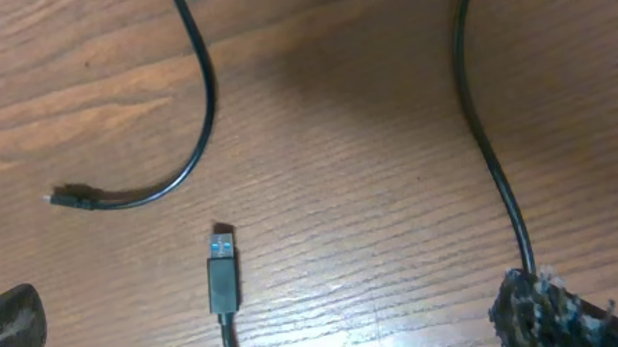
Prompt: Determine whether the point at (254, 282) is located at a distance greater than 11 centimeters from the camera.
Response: Yes

